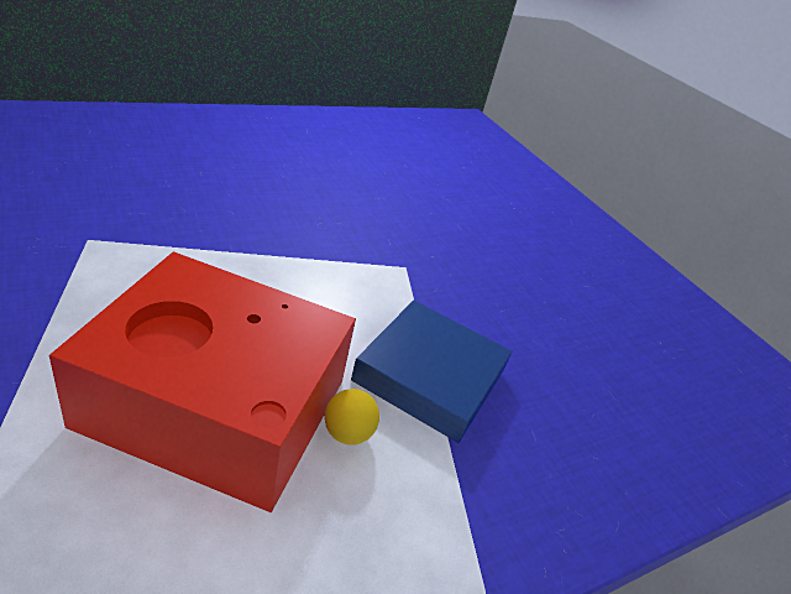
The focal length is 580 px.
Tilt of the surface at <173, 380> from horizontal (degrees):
0°
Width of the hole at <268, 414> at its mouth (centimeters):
2 cm
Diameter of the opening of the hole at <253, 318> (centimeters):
1 cm
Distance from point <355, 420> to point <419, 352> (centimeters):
10 cm
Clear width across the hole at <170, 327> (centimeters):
5 cm
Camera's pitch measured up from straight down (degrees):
52°
